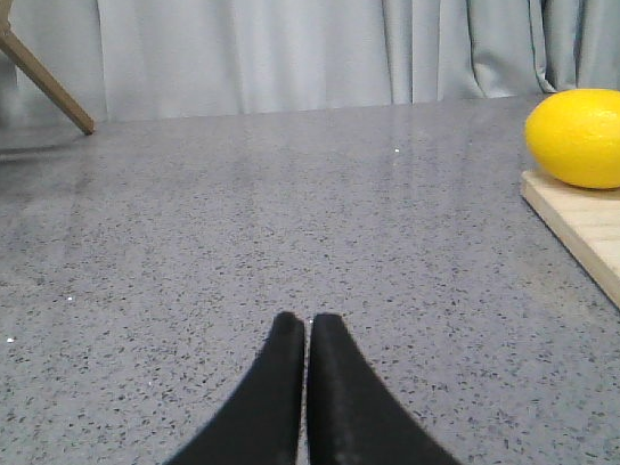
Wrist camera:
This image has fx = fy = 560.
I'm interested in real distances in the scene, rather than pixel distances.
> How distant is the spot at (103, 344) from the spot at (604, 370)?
23.4 cm.
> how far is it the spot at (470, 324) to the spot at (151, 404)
15.4 cm.
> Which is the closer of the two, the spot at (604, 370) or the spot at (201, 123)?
The spot at (604, 370).
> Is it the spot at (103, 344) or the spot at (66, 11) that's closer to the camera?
The spot at (103, 344).
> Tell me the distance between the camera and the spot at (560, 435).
21.7 cm.
